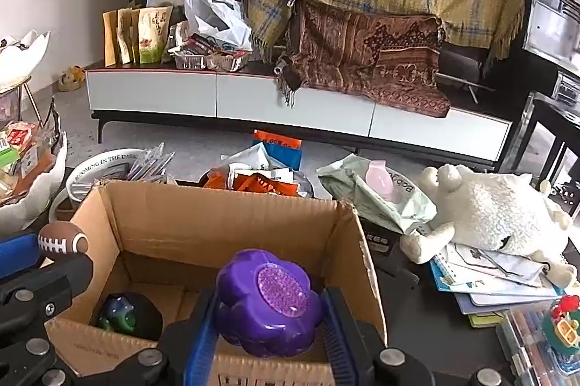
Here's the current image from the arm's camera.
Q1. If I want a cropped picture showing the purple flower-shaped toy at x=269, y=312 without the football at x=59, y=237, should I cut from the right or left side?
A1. Left

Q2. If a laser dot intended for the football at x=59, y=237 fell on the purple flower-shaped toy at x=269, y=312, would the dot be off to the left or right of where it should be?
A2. Right

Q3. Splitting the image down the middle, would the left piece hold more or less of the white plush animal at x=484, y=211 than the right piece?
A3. Less

